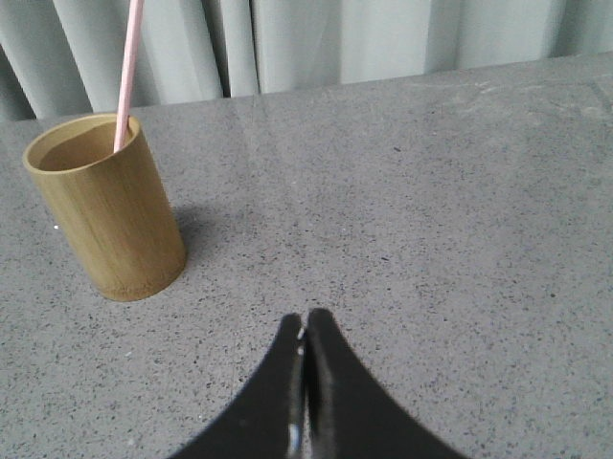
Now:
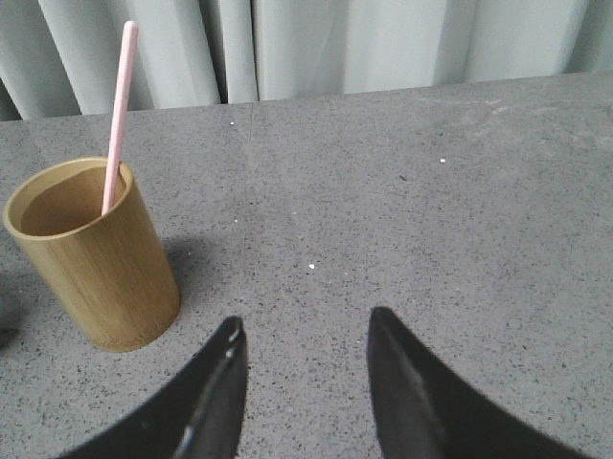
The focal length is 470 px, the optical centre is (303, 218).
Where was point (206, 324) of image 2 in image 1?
[211, 275]
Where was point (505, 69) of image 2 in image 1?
[493, 56]
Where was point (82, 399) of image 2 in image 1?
[94, 341]
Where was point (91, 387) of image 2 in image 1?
[102, 331]
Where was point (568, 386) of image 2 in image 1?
[557, 312]
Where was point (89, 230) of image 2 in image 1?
[100, 166]
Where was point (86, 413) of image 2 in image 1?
[97, 352]
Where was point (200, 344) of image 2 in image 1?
[205, 292]
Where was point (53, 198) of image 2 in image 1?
[67, 151]
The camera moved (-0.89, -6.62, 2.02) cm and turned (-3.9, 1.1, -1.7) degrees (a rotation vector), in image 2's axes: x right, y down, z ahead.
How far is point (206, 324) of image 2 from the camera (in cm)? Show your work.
In image 1: (211, 275)
Lens distortion: small
Without the rotation = (211, 275) rotated by (3.9, -1.1, 1.7) degrees = (201, 240)
Disparity in y = 240 - 324 = -84 px
Pixels from centre = 240 - 218 = 22 px
Depth = (focal length × move down - pixels from centre × move ahead) / disparity = (470 × (-6.62) - 22 × 2.02) / (-84) = (-3111.4 - 44.44) / (-84) = -3155.84 / (-84) = 37.6 cm
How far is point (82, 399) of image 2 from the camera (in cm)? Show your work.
In image 1: (94, 341)
Lens distortion: small
Without the rotation = (94, 341) rotated by (3.9, -1.1, 1.7) degrees = (83, 302)
Disparity in y = 302 - 399 = -97 px
Pixels from centre = 302 - 218 = 84 px
Depth = (focal length × move down - pixels from centre × move ahead) / disparity = (470 × (-6.62) - 84 × 2.02) / (-97) = (-3111.4 - 169.68) / (-97) = -3281.08 / (-97) = 33.8 cm
